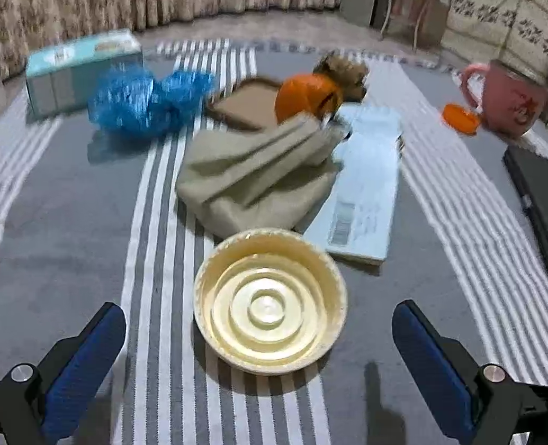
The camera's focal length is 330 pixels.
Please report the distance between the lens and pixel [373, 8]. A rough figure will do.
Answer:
approx. 2169mm
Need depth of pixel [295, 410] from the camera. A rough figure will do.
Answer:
approx. 114mm
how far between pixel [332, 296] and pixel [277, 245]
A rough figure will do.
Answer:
approx. 33mm
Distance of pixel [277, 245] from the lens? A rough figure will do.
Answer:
approx. 145mm
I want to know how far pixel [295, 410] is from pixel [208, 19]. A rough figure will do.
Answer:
approx. 2546mm
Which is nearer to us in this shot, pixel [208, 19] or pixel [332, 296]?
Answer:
pixel [332, 296]
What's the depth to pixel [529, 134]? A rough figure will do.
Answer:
approx. 306mm
